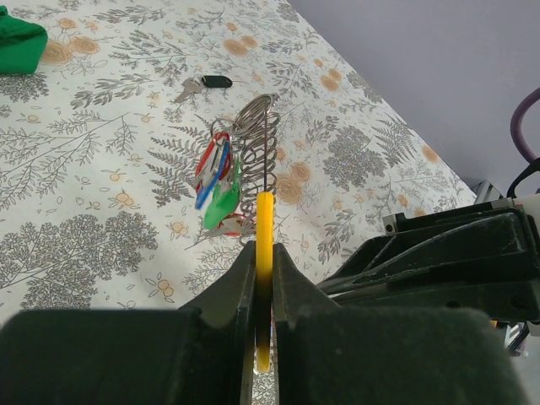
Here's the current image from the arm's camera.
Say how far the spot at (355, 19) is from the spot at (325, 202). In millimetres, please. No need to be exact. Leave out the unit.
=> 455
How far are the spot at (364, 373) and the spot at (361, 21) from each other in millimetres? No need to be exact. Leave out the unit.
=> 767
Depth to the spot at (424, 337), please. In millimetres, please. No need to be exact. Leave out the unit.
=> 32
what depth is the spot at (325, 202) at
In millimetres, please. No need to be exact. Leave out the unit.
=> 438
In this picture, how far from the camera is the spot at (355, 19) in millimetres? No need to be exact. Leave out the unit.
=> 669
Checking: how far is the spot at (361, 21) from my camera right now in millimetres? No need to be exact. Leave out the unit.
=> 664
In this image, is the spot at (60, 179) over 100mm away from the camera?
=> yes
